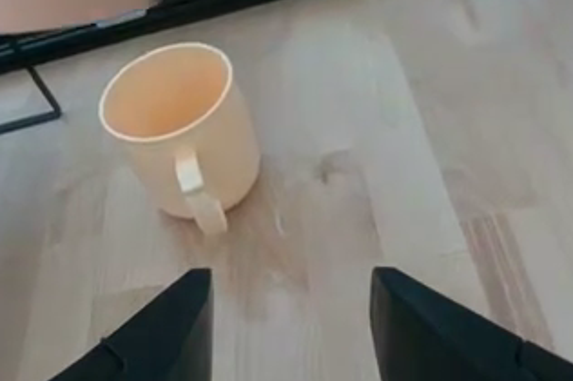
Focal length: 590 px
Is it the handle or the orange mug that's farther from the camera?
A: the orange mug
B: the handle
Answer: A: the orange mug
For my lab report, what is the width of the orange mug?
A: 12.7 centimeters
B: 7.9 centimeters
Answer: B: 7.9 centimeters
Distance between the orange mug seen at (173,107) and the handle seen at (205,207) please
A: 22.4 centimeters
B: 9.9 centimeters
C: 14.9 centimeters
Answer: B: 9.9 centimeters
Estimate the actual length of the orange mug.
A: 5.7 centimeters
B: 46.1 centimeters
C: 22.9 centimeters
D: 11.4 centimeters
Answer: D: 11.4 centimeters
